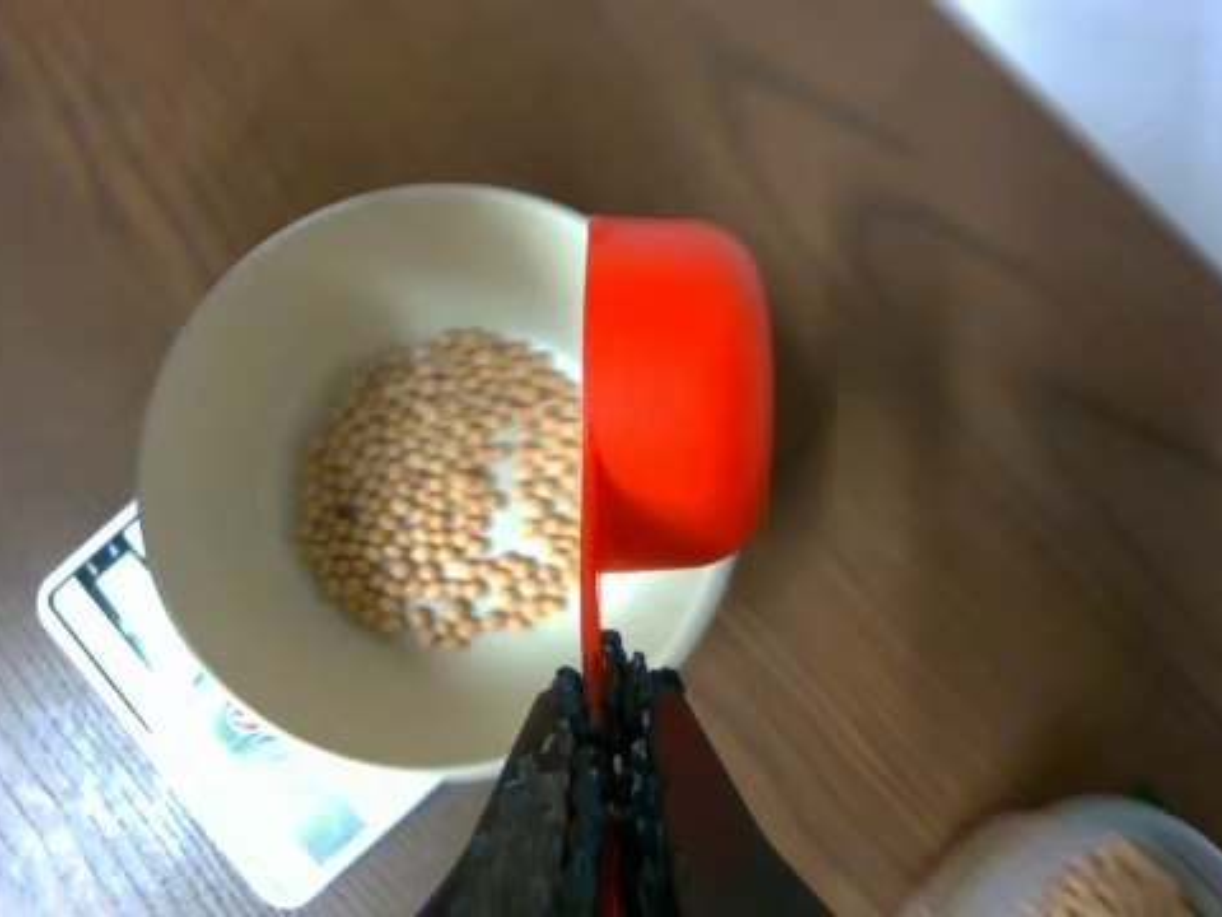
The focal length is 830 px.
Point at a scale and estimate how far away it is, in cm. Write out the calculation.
Location: (291, 806)
Edge pixels: (68, 558), (361, 852)
Size in the image = sqrt((361 - 68)^2 + (852 - 558)^2) = 415 px
Real size ≈ 15.3 cm
Depth = focal length * real size / size in the image = 830 * 15.3 / 415 = 30.6 cm
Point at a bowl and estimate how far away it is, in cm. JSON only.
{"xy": [421, 258], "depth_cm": 26.7}
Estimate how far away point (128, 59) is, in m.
0.355
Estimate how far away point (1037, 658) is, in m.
0.335
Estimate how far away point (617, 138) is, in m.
0.361
